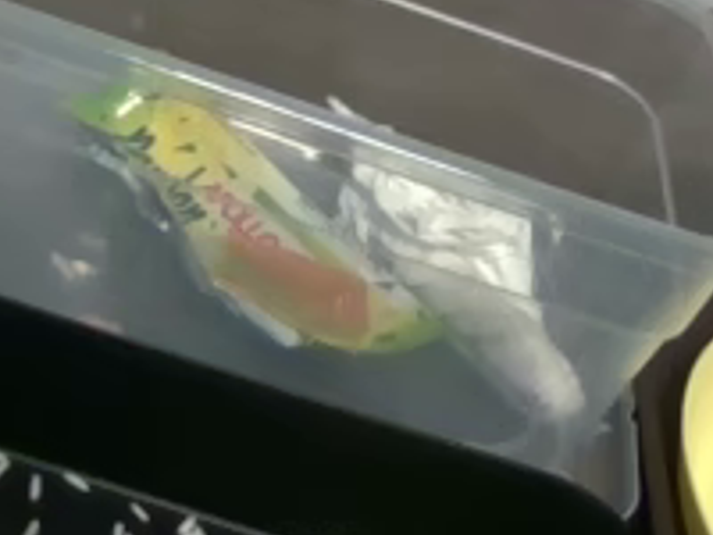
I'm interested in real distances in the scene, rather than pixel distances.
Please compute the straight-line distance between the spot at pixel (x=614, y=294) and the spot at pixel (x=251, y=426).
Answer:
Approx. 90 mm.
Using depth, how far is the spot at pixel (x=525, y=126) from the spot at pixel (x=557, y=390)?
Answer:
Approx. 109 mm.
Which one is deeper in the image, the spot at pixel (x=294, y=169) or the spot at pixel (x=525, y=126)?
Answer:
The spot at pixel (x=525, y=126).
